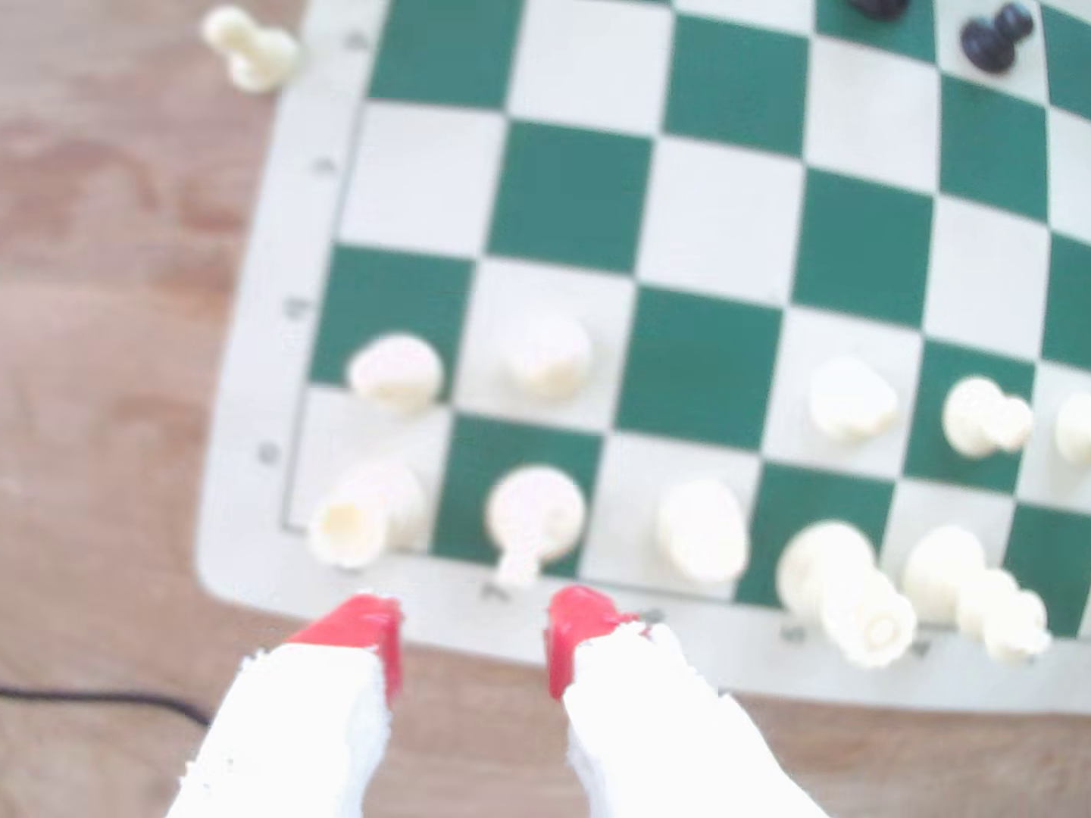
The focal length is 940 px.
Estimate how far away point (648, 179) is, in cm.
21.2
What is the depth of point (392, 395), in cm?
19.7
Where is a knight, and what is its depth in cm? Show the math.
Location: (533, 510)
Endpoints: (532, 465), (539, 577)
Size in pixels = √((539 - 532)² + (577 - 465)²) = 112 px
Physical size ≈ 2.6 cm
Distance = focal length · physical size / size in pixels = 940 · 2.6 / 112 = 21.8 cm
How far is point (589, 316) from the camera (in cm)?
21.6
